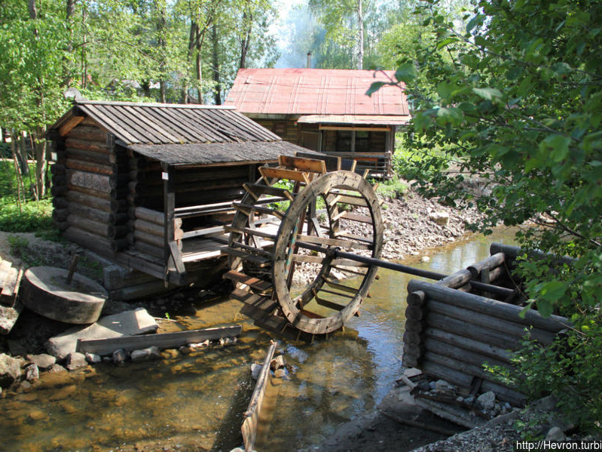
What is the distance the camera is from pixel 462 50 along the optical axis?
494cm

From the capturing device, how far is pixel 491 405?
480 centimetres

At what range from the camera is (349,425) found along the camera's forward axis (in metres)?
5.90

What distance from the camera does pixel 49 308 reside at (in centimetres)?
710

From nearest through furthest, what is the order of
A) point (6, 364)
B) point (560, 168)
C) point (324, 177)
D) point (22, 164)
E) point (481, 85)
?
point (560, 168)
point (481, 85)
point (6, 364)
point (324, 177)
point (22, 164)

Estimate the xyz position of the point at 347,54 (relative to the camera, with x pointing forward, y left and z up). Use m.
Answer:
(42.43, -3.97, 14.56)

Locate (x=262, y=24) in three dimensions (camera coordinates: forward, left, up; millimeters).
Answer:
(30486, 2356, 12328)

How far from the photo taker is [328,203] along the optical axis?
367 inches

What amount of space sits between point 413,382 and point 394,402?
1.04 feet

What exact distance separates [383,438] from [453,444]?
1475 mm

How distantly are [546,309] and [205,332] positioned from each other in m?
6.31

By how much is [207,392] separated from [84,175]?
16.4ft

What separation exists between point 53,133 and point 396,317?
7.45 meters

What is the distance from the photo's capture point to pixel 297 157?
8313 mm

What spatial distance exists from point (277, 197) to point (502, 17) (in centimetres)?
623

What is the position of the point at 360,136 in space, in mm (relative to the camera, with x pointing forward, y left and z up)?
(21224, -2531, 3816)

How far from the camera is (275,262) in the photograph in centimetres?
737

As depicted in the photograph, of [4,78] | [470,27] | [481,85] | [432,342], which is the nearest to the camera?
[470,27]

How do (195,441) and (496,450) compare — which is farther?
(195,441)

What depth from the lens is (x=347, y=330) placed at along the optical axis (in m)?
8.79

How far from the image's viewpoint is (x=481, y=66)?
3245mm

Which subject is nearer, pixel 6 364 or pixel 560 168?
pixel 560 168
